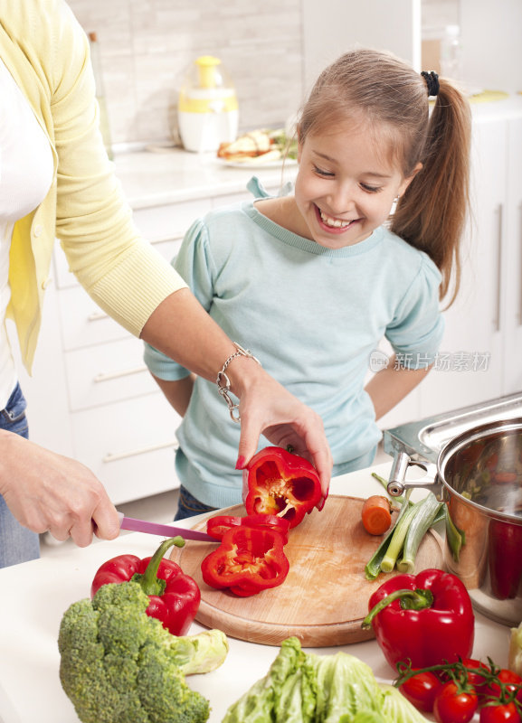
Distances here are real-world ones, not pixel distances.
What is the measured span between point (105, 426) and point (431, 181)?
1420mm

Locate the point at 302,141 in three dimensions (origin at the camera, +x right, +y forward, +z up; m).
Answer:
(0.07, 1.33, 0.36)

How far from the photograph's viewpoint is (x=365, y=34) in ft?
9.07

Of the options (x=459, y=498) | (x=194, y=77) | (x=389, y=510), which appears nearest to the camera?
(x=459, y=498)

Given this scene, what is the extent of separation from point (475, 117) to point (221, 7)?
989 millimetres

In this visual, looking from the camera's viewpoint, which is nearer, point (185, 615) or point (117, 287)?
point (185, 615)

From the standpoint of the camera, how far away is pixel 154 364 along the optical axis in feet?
4.98

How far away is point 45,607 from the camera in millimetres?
975

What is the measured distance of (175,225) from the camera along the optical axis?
2414mm

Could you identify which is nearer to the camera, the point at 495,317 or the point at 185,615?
the point at 185,615

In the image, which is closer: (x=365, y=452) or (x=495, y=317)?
(x=365, y=452)

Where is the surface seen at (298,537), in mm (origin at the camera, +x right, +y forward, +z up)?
(49, 1094, -233)

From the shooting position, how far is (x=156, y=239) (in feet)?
7.77

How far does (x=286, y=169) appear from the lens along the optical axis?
8.48ft

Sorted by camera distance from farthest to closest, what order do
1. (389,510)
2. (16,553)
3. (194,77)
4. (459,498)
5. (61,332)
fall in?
(194,77)
(61,332)
(16,553)
(389,510)
(459,498)

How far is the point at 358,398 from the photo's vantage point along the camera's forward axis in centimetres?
152

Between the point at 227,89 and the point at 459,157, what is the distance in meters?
1.62

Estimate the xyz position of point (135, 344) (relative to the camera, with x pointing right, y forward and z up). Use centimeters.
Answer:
(-38, 248, 5)

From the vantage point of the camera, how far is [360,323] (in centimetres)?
143

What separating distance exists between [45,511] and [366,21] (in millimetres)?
2330

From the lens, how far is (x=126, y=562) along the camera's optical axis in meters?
0.92

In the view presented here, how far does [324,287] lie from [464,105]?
15.1 inches

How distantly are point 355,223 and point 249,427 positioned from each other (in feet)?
1.30
